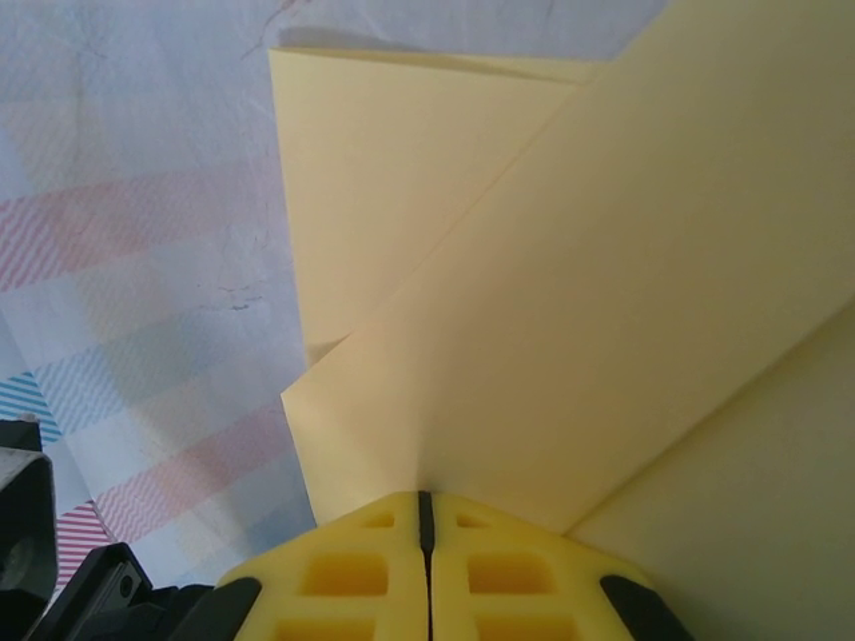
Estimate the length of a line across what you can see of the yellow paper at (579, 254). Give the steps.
Real span: about 3.2 cm
Opposite edges: (503, 173), (719, 403)
Apparent span = sqrt((719 - 503)^2 + (403 - 173)^2) = 316 px
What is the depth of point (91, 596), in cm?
14.9
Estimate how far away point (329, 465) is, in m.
0.112
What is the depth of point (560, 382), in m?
0.062
